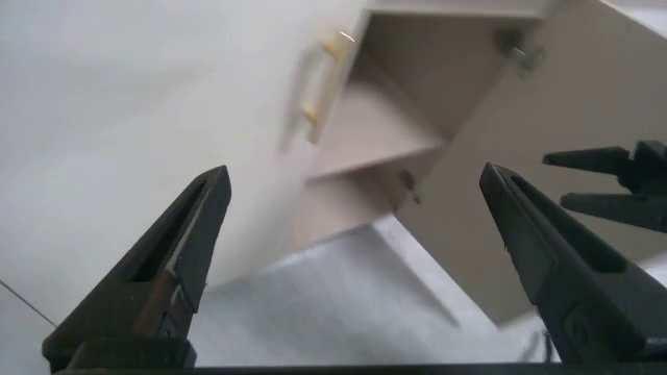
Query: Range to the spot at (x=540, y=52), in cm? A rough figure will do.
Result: 55cm
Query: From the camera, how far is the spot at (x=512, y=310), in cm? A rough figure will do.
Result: 77cm
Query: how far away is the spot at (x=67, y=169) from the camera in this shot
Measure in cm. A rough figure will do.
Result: 27cm
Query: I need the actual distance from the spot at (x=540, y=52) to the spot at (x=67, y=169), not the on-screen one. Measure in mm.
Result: 659mm
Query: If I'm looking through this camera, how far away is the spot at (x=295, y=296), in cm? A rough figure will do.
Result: 83cm
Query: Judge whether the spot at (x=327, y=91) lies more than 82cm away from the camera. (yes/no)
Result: No
